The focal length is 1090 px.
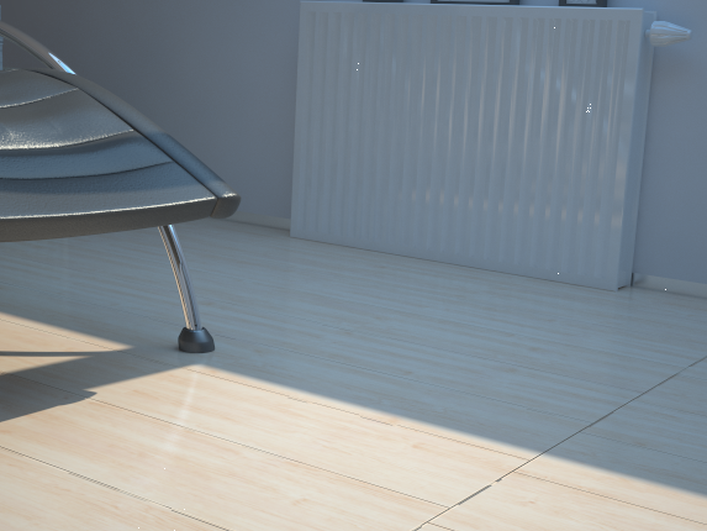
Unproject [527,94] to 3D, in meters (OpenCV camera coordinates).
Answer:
(0.51, -0.51, 3.22)

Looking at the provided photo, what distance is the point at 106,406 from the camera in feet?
6.16

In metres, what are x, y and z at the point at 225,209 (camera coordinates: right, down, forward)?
(-0.24, -0.10, 2.03)

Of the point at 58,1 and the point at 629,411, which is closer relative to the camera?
the point at 629,411

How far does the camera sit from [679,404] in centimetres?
205

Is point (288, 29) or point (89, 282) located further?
point (288, 29)

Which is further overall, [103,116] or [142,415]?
[103,116]

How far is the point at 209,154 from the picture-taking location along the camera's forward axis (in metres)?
4.14

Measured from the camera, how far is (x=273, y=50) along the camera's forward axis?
3.91 meters

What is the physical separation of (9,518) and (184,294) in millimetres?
889

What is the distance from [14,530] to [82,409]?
0.49 meters

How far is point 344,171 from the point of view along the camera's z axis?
363 centimetres

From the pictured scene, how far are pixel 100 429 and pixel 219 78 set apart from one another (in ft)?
8.18

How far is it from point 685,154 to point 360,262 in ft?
3.34

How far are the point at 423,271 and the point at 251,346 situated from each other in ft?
3.53

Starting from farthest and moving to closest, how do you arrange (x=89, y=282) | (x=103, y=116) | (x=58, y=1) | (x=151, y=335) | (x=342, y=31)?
(x=58, y=1) → (x=342, y=31) → (x=89, y=282) → (x=151, y=335) → (x=103, y=116)

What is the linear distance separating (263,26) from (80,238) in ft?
3.34

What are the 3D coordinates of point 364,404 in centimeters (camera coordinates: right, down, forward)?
(2, 25, 196)

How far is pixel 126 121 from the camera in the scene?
84.9 inches

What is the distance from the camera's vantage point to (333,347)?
7.69ft

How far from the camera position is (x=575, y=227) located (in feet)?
10.4

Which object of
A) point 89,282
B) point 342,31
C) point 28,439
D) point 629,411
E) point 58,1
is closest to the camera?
point 28,439

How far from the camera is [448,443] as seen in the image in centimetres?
177
